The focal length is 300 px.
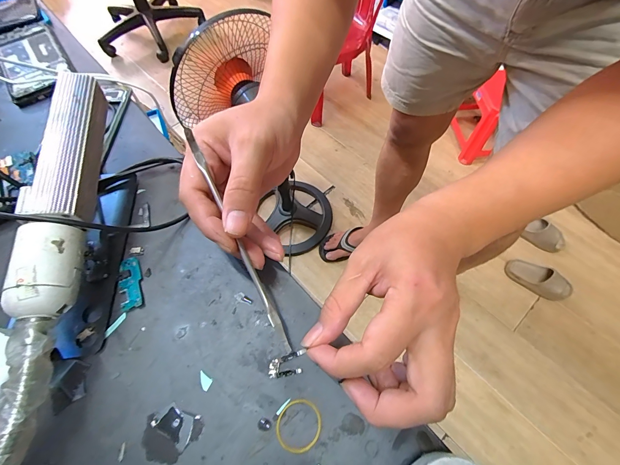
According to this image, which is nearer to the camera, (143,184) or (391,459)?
(391,459)

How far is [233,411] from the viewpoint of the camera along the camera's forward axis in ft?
0.648

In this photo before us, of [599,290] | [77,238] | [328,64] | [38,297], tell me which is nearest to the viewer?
[38,297]

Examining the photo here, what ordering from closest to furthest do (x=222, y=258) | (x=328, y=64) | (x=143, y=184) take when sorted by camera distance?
(x=222, y=258) → (x=143, y=184) → (x=328, y=64)

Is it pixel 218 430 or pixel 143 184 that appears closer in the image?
pixel 218 430

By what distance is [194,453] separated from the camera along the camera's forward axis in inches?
7.34

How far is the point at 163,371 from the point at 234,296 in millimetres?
68

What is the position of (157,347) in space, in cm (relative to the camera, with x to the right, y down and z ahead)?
(-11.0, 8.3, 21.8)

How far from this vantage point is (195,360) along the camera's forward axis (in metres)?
0.213

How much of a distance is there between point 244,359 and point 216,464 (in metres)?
0.060

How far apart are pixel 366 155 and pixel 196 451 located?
1.259 meters

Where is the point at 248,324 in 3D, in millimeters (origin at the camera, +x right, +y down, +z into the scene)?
(-46, 68, 224)

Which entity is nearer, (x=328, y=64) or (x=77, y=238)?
(x=77, y=238)

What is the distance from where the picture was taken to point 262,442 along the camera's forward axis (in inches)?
7.44

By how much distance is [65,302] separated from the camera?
7.62 inches

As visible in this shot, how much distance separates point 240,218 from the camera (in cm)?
20.4

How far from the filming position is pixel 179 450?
187 millimetres

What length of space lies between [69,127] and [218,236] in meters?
0.146

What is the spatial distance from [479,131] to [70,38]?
120.4 cm

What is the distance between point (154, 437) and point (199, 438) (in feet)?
0.095

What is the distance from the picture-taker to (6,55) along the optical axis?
0.378 m

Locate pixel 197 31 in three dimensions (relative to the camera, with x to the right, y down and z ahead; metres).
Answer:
(-0.231, -0.409, 0.616)

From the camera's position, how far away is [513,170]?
0.768ft
